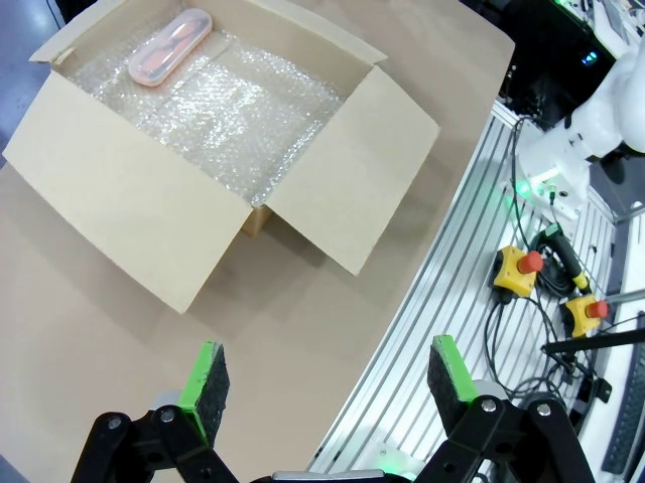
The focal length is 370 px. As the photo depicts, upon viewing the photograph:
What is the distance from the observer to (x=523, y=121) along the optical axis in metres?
0.805

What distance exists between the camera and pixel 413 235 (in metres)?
0.491

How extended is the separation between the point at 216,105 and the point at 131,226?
230 mm

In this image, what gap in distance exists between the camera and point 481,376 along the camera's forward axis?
24.01 inches

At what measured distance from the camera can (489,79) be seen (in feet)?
2.030

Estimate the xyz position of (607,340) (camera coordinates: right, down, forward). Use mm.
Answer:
(485, 160, 472)

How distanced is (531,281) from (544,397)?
0.253 m

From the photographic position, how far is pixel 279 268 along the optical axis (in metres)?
0.443

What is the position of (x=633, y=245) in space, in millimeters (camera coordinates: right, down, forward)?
(877, -5, 761)

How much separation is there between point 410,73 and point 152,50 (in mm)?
425

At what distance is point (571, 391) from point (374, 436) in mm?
479

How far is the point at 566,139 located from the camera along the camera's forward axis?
0.619 m

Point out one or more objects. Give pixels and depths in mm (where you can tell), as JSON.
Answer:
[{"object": "open cardboard box", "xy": [122, 201], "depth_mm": 340}, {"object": "pale pink glasses case", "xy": [170, 47]}]

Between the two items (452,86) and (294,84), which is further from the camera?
(452,86)

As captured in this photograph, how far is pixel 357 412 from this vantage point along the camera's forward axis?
0.551 meters

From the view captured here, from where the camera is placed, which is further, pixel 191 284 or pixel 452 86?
pixel 452 86

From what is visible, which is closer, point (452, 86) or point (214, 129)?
point (214, 129)

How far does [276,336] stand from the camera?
42.1cm
